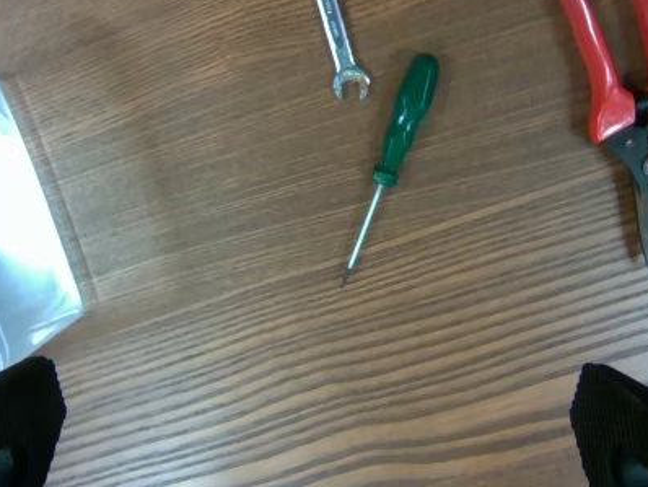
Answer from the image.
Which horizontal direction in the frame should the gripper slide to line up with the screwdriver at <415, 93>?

Right

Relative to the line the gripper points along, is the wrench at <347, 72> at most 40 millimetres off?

Yes

